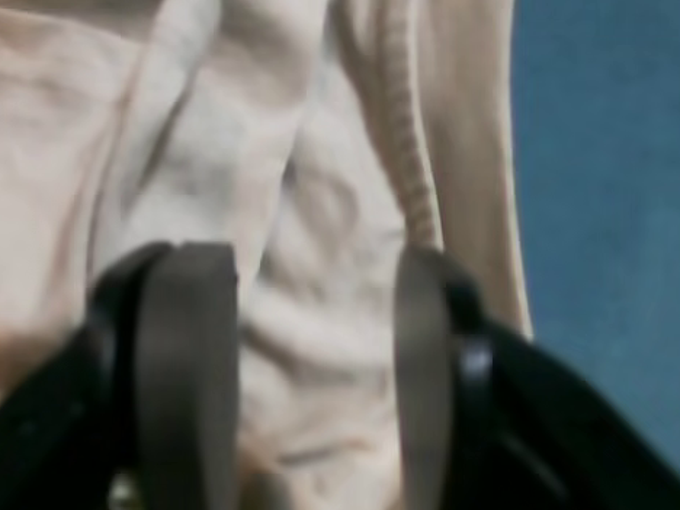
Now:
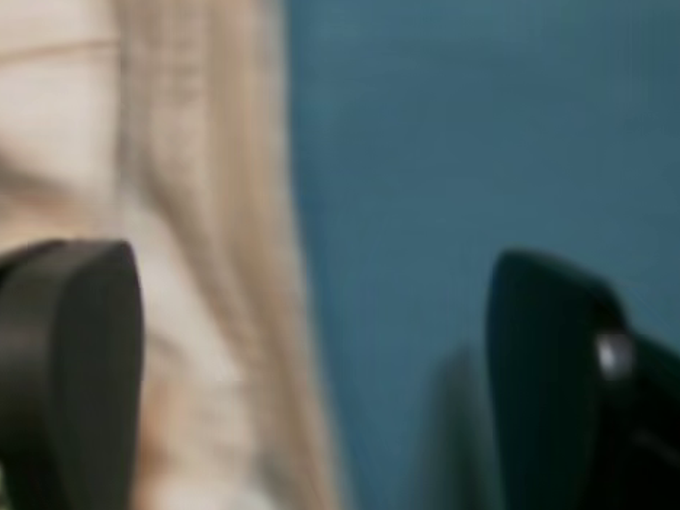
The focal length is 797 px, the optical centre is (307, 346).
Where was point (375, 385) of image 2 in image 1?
[532, 250]
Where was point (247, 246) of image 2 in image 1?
[449, 108]
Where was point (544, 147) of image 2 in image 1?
out of view
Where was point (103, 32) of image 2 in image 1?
out of view
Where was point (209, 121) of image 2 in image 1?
out of view
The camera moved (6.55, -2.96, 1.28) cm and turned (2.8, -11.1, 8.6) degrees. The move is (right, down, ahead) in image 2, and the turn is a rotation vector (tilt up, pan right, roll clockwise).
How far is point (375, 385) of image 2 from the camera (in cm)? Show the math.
Match in image 1: (532, 250)
Lens distortion: small
Without the rotation = (532, 250) rotated by (-2.8, 11.1, -8.6) degrees = (692, 237)
Disparity in x = 692 - 375 = 317 px
Pixels from centre = 692 - 307 = 385 px
Depth = (focal length * move right - pixels from centre * move ahead) / disparity = (797 * 6.55 - 385 * 1.28) / 317 = (5220.35 - 492.8) / 317 = 4727.55 / 317 = 14.9 cm
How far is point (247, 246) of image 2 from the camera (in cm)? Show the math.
Match in image 1: (449, 108)
Lens distortion: small
Without the rotation = (449, 108) rotated by (-2.8, 11.1, -8.6) degrees = (576, 108)
Disparity in x = 576 - 247 = 329 px
Pixels from centre = 576 - 307 = 269 px
Depth = (focal length * move right - pixels from centre * move ahead) / disparity = (797 * 6.55 - 269 * 1.28) / 329 = (5220.35 - 344.32) / 329 = 4876.03 / 329 = 14.8 cm
